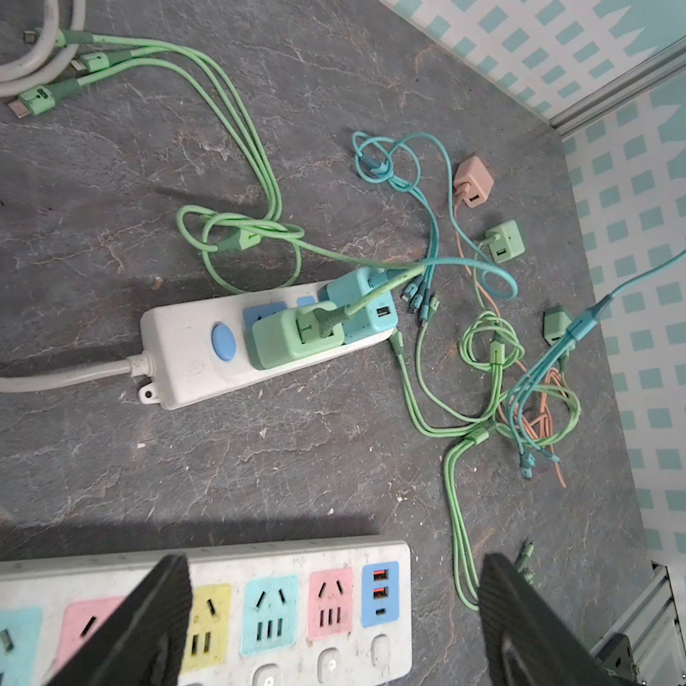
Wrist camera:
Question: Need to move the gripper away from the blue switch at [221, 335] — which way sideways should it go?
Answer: right

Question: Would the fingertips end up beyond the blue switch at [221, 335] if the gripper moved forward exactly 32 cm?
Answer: yep

